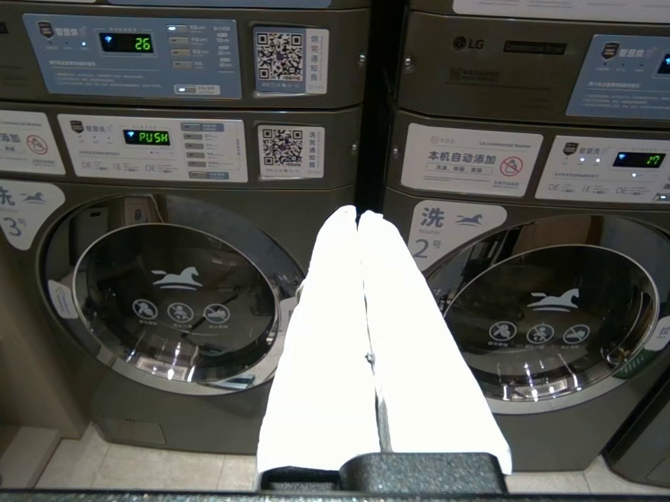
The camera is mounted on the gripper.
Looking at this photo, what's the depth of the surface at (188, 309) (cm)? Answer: Estimated at 93.2 centimeters.
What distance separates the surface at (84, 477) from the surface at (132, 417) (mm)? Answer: That's roughly 238 millimeters.
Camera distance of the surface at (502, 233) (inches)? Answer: It's about 30.5 inches away.
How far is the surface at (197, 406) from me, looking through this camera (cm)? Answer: 110.9 centimeters or so.
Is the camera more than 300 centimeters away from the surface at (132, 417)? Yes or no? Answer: no
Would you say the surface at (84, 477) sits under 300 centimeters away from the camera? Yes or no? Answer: yes
